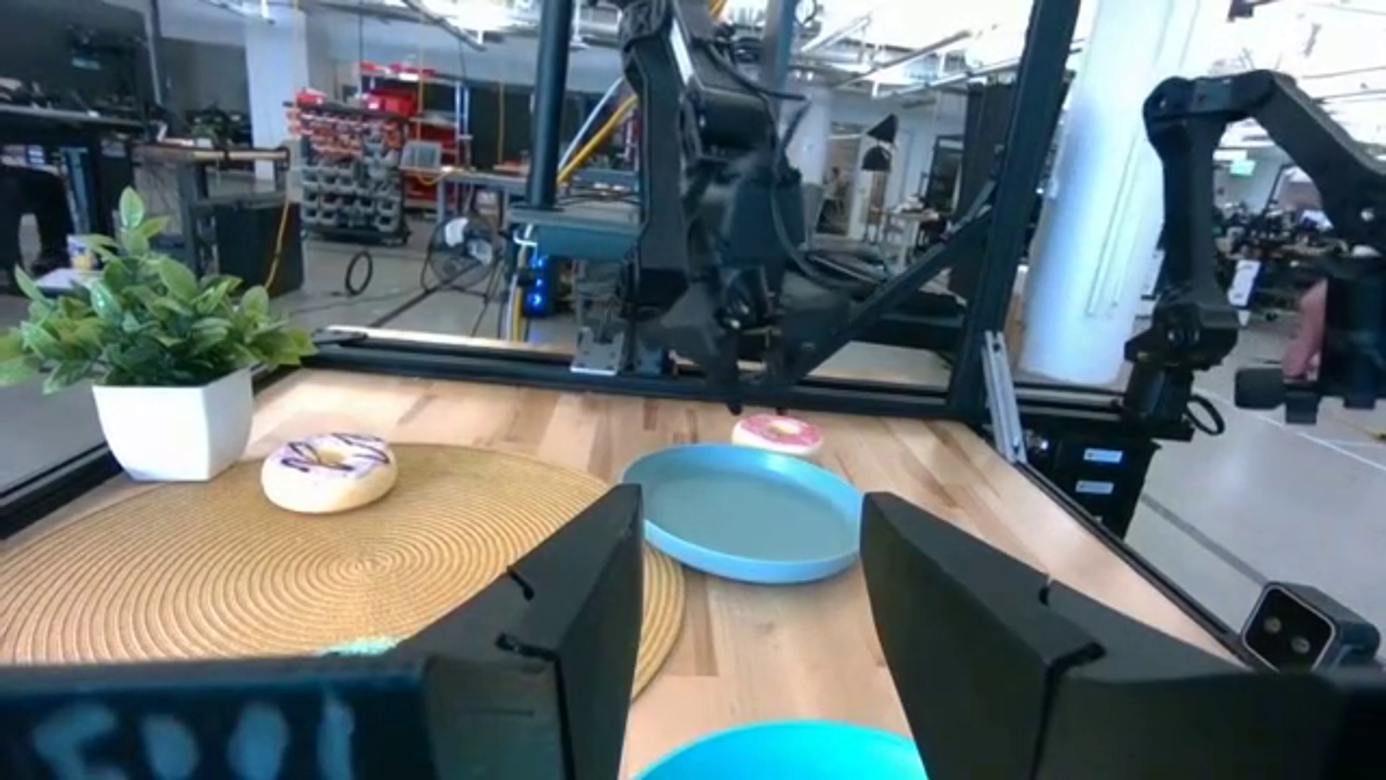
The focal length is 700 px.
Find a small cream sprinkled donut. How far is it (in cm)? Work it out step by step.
Position in the image: (772, 432)
Endpoints: (736, 424), (821, 442)
Span in the image = sqrt((821 - 736)**2 + (442 - 424)**2) = 87 px
Physical span ~ 7.5 cm
Distance from the camera = focal length * physical span / span in the image = 700 * 7.5 / 87 = 60.3 cm
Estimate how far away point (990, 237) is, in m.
0.719
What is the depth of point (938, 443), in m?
0.670
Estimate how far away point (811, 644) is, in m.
0.383
